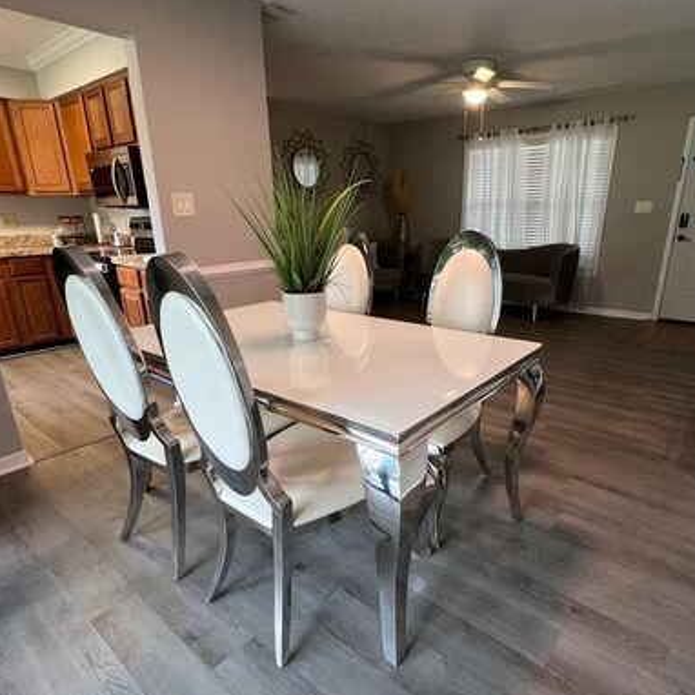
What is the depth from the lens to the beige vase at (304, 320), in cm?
162.4
